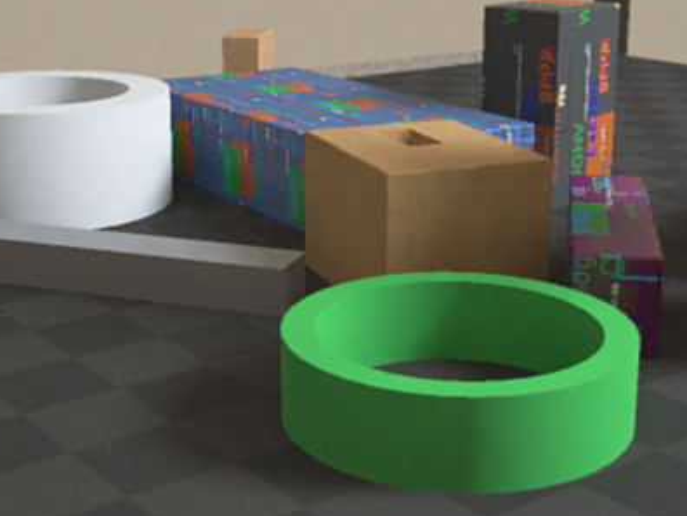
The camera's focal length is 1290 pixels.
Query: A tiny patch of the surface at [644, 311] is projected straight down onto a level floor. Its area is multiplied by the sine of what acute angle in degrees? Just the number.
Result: 0
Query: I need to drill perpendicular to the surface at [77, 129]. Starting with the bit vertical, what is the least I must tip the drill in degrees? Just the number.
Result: 90
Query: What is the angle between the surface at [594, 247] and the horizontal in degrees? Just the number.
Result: 1
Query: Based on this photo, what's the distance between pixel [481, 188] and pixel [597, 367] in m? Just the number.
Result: 0.11
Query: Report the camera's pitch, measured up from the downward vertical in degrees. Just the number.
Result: 73
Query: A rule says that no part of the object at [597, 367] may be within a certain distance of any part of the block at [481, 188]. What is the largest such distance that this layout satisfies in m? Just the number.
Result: 0.02
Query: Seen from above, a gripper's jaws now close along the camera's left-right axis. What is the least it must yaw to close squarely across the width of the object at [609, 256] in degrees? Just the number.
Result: 9
